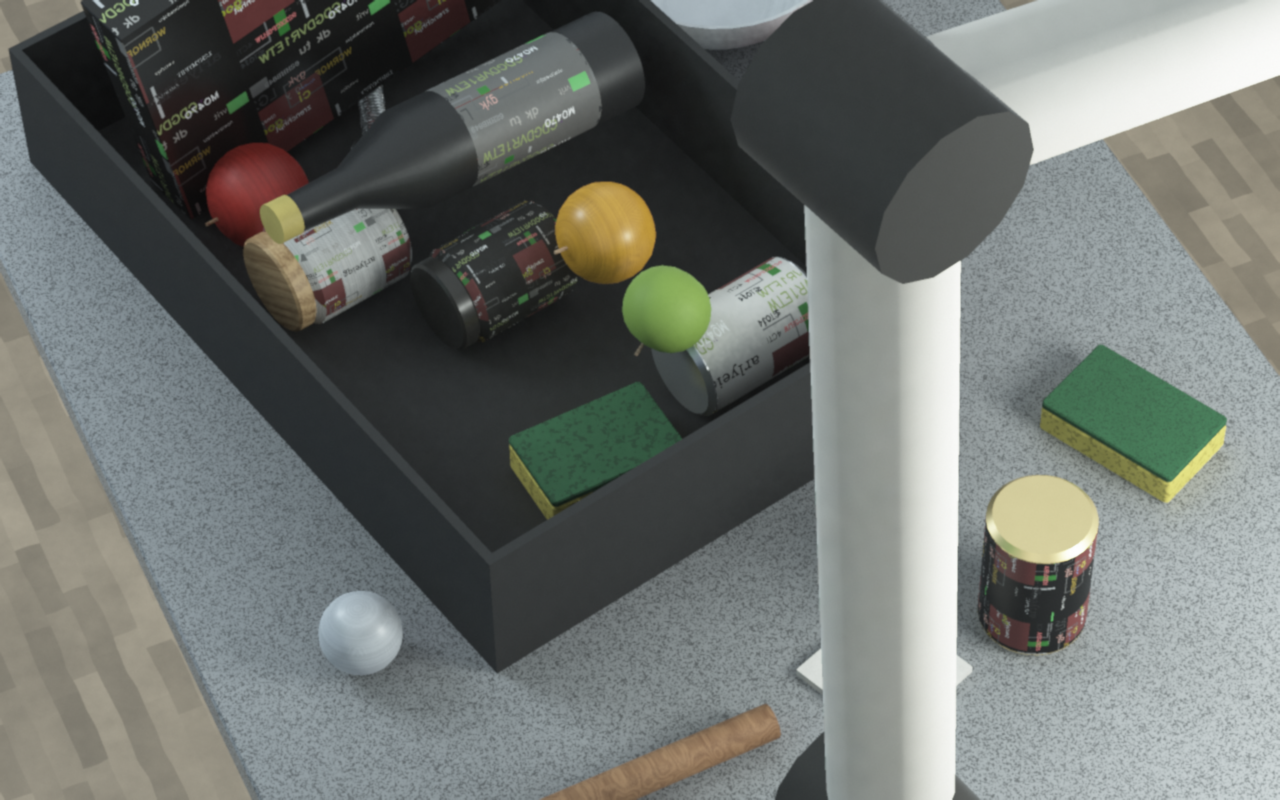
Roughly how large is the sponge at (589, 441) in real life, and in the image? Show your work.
Real span ≈ 11.0 cm
Opposite edges: (522, 482), (655, 402)
Span in the image = √((655 - 522)² + (482 - 402)²) = 155 px
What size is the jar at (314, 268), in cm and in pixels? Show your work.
Real span ≈ 11.8 cm
Opposite edges: (255, 288), (408, 237)
Span in the image = √((408 - 255)² + (288 - 237)²) = 161 px
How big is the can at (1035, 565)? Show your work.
Real span ≈ 12.6 cm
Opposite edges: (1025, 654), (1047, 475)
Span in the image = √((1047 - 1025)² + (654 - 475)²) = 180 px
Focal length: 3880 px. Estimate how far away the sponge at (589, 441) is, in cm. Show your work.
Distance from the camera = focal length · real span / span in the image = 3880 · 11.0 / 155 = 275.4 cm
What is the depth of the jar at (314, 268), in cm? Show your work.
Distance from the camera = focal length · real span / span in the image = 3880 · 11.8 / 161 = 284.4 cm
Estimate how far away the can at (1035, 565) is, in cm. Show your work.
Distance from the camera = focal length · real span / span in the image = 3880 · 12.6 / 180 = 271.6 cm
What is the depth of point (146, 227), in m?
2.77
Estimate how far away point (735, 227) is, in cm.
286.8
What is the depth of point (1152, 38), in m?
1.96
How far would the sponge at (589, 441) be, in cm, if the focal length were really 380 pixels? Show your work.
Distance from the camera = focal length · real span / span in the image = 380 · 11.0 / 155 = 27.0 cm
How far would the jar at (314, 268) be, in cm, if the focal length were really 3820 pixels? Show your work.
Distance from the camera = focal length · real span / span in the image = 3820 · 11.8 / 161 = 280.0 cm
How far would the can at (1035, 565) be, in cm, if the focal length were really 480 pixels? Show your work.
Distance from the camera = focal length · real span / span in the image = 480 · 12.6 / 180 = 33.6 cm
